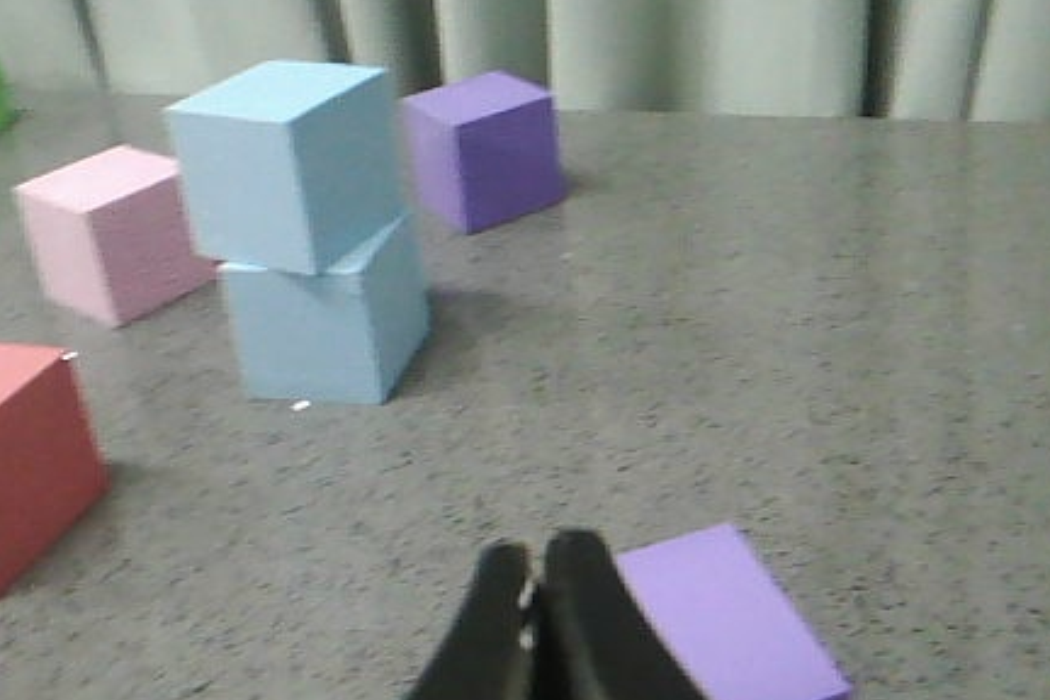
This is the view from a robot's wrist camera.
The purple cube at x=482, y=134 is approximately 8 centimetres in width.
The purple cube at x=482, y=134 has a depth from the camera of 60 centimetres.
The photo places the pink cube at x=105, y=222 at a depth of 54 centimetres.
